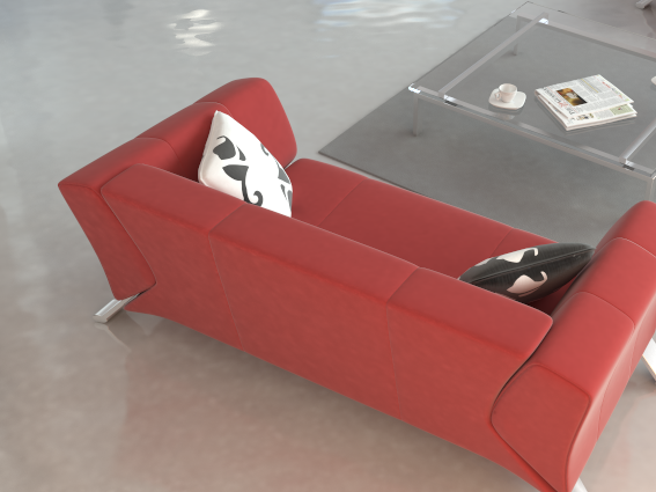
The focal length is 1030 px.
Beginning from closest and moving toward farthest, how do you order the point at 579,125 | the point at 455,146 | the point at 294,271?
the point at 294,271 → the point at 579,125 → the point at 455,146

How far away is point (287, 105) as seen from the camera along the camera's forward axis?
16.3ft

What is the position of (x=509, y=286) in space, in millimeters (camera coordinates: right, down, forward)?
(515, 116, 2888)

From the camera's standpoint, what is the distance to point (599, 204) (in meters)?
4.27

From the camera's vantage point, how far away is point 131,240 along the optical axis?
3.31 metres

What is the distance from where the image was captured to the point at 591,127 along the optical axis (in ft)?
13.8

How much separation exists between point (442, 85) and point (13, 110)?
6.68 ft

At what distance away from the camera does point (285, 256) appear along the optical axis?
2.90 metres

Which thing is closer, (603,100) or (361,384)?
(361,384)

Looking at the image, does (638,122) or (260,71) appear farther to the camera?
(260,71)

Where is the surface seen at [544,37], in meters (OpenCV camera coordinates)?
(1.04, -1.01, 4.86)

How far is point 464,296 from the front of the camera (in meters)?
2.75

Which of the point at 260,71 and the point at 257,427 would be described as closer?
the point at 257,427

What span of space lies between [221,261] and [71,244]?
1.30 m

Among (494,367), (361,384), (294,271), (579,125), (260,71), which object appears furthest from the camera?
(260,71)

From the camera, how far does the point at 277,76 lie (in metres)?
5.18

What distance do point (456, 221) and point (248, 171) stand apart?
0.74 m

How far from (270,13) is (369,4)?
572mm

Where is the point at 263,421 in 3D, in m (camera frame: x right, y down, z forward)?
(-0.21, 0.57, 3.41)

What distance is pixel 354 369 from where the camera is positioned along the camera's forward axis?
122 inches

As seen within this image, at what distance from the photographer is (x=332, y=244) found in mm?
2943

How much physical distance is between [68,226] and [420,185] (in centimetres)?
146

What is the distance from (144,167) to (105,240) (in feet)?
0.93
